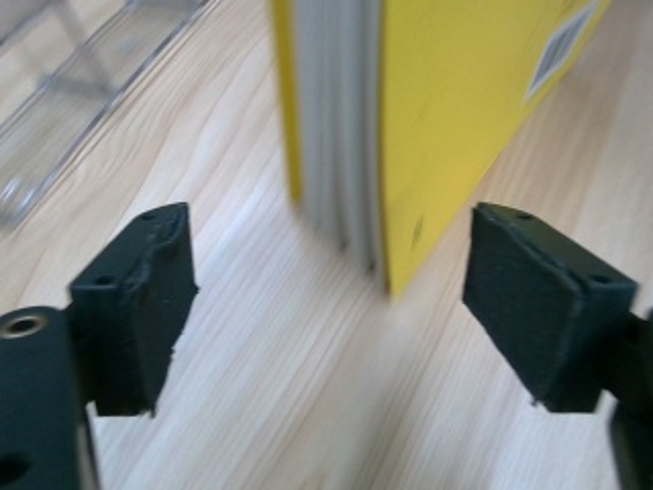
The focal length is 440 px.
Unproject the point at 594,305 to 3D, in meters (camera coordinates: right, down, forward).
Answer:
(0.040, 0.009, 0.069)

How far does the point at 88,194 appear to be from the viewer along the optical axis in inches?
7.29

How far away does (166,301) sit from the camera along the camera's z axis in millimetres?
83

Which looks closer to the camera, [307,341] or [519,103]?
[307,341]

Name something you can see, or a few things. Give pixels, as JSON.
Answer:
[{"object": "yellow book", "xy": [470, 113]}]

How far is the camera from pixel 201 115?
8.23 inches

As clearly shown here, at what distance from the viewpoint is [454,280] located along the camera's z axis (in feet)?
0.525

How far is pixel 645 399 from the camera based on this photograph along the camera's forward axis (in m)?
0.065

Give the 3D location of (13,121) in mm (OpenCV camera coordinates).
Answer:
(-156, -61, 210)

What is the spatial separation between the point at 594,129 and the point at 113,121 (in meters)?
0.219

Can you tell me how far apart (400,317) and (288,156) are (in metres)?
0.070

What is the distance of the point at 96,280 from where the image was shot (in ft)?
0.228

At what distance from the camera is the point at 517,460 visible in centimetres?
13.0

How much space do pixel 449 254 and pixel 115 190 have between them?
0.140 meters

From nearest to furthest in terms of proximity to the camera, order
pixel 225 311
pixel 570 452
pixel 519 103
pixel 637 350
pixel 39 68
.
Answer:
pixel 637 350 → pixel 570 452 → pixel 225 311 → pixel 519 103 → pixel 39 68

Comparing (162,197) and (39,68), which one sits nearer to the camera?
(162,197)

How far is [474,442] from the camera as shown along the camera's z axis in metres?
0.132

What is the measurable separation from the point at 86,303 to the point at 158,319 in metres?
0.014
